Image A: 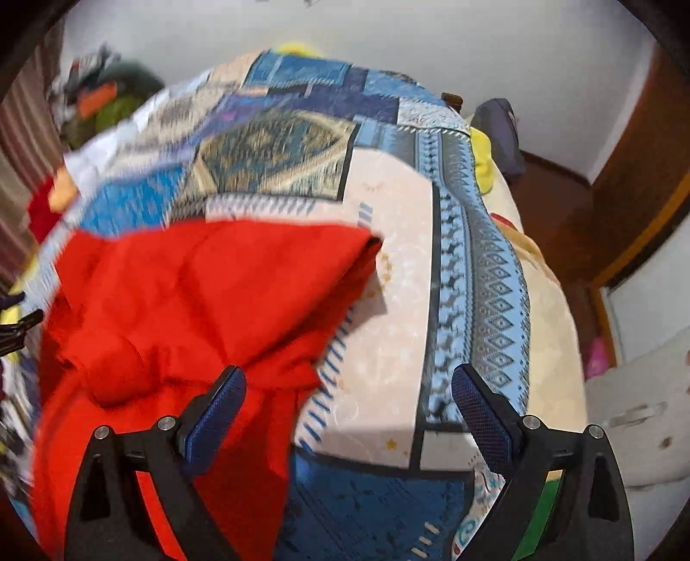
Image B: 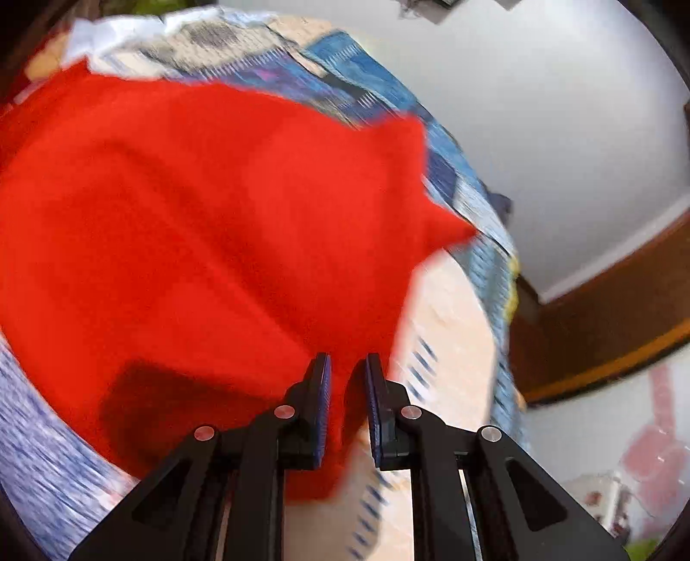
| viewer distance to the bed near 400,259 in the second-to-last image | 0.220 m |
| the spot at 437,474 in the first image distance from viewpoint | 0.131 m |
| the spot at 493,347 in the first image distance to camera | 0.174 m |
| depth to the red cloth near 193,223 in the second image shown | 0.127 m |
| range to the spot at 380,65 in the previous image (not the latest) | 0.994 m |
